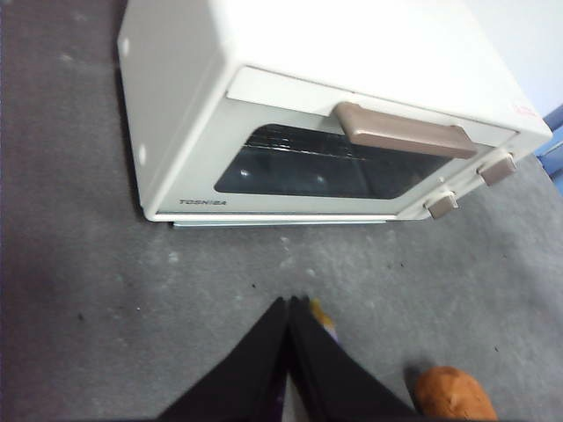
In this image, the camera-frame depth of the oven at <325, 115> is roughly 26.6 cm.
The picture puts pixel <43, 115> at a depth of 35.9 cm.
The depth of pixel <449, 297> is 52.2 cm.
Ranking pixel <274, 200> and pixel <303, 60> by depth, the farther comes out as pixel <274, 200>.
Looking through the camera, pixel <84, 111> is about 38.4 cm away.
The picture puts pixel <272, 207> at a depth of 38.1 cm.
